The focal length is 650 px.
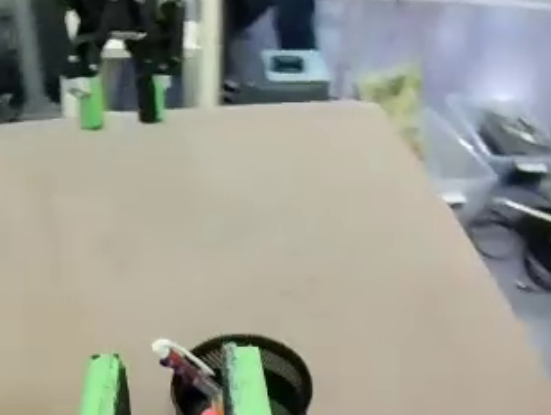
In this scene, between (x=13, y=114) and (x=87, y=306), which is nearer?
(x=87, y=306)

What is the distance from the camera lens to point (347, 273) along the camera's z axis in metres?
0.596

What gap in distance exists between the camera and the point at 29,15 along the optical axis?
211.9 centimetres

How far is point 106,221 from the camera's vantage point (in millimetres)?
644

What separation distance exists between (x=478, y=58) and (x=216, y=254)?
3.050 metres

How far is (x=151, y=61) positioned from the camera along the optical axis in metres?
0.492

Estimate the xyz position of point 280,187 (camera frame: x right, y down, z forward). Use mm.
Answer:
(6, -21, 705)

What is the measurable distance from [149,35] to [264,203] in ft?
0.831

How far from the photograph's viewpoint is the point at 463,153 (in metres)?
2.209

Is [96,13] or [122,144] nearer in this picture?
[96,13]

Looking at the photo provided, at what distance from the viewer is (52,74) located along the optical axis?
2.254 m

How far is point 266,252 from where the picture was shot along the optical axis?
0.616 m

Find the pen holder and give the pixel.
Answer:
(284,381)

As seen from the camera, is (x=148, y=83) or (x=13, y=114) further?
(x=13, y=114)

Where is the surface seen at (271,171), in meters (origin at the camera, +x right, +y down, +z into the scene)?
(-0.003, -0.040, 0.731)

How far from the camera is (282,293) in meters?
0.570

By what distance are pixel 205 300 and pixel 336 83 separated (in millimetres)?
1613

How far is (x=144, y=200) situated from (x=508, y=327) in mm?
387
